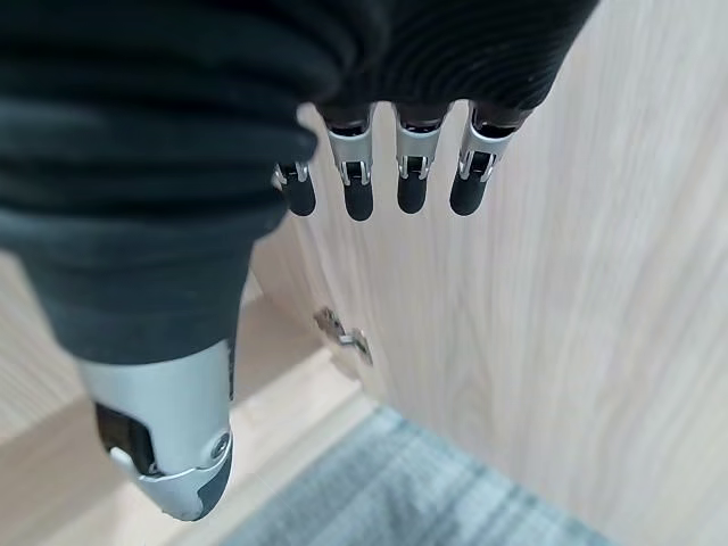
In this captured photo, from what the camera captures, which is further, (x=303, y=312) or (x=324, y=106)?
(x=303, y=312)

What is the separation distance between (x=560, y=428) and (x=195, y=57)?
13.62 inches

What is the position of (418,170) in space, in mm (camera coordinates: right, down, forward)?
(30, -50, 148)

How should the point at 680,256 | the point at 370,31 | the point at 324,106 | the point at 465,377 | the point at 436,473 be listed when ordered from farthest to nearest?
the point at 436,473
the point at 465,377
the point at 680,256
the point at 324,106
the point at 370,31

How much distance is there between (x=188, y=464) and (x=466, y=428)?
37.8cm

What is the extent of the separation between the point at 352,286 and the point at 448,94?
318mm

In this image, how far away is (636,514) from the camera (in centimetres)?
29.0

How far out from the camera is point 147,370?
6.3 cm

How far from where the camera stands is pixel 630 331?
21.2cm

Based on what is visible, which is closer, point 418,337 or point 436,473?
point 418,337

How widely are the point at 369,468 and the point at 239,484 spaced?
0.556ft

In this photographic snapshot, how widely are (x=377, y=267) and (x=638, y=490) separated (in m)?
0.272

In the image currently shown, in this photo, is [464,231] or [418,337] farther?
[418,337]

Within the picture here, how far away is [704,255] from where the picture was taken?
16.9 cm

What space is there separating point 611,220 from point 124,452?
0.227 metres

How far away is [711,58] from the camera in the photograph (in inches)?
5.27

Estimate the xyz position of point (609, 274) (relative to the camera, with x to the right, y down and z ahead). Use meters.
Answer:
(0.148, -0.009, 0.204)

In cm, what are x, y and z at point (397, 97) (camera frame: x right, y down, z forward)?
(1.1, -4.2, 7.9)

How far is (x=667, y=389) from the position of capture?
0.216 m

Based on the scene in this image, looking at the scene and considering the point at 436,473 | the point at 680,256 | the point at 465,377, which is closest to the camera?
the point at 680,256

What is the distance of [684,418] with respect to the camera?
21.8cm

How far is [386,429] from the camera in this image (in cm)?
51.4

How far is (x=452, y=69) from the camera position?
0.230 ft
